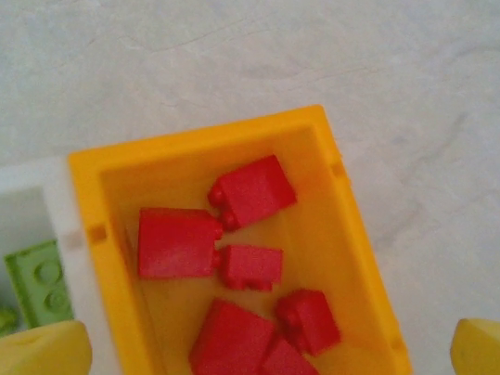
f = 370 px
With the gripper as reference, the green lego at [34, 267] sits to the left.
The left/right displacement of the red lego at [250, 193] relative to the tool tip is 1.0 centimeters to the left.
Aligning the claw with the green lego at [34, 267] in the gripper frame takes 12.3 centimeters to the left and 4.2 centimeters down.
